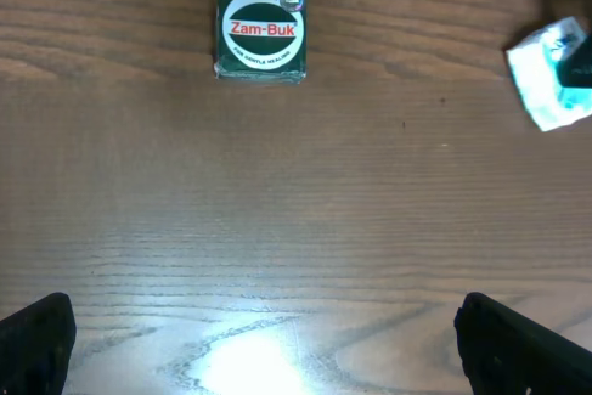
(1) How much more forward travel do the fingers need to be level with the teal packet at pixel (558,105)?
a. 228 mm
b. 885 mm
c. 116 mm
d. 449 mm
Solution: a
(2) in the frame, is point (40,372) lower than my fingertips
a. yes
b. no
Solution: a
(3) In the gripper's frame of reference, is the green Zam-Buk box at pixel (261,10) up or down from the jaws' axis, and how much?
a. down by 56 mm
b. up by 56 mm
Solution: b
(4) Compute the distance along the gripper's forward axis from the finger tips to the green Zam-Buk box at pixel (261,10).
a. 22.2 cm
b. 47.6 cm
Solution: a
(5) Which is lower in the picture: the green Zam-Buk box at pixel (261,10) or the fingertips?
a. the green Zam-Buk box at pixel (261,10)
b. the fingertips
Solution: b
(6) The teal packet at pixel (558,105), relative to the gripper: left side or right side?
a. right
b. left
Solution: a
